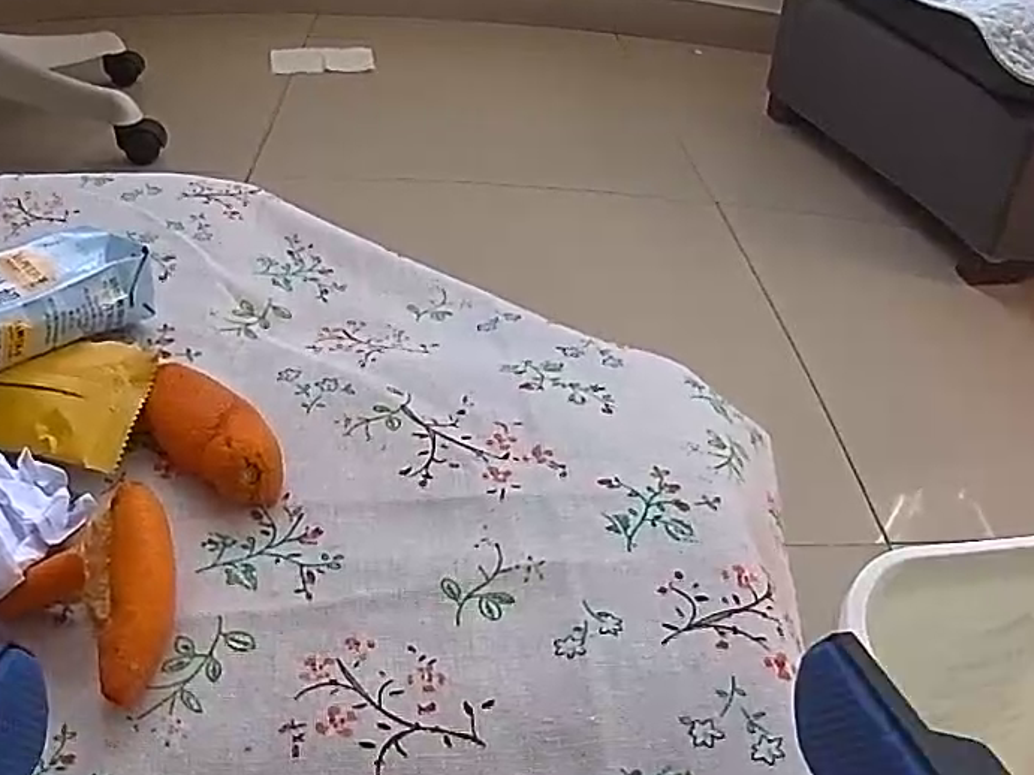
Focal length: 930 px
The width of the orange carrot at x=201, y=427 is 3.2 cm.
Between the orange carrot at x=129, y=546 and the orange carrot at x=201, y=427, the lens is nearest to the orange carrot at x=129, y=546.
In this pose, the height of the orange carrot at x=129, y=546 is 1.8 cm.
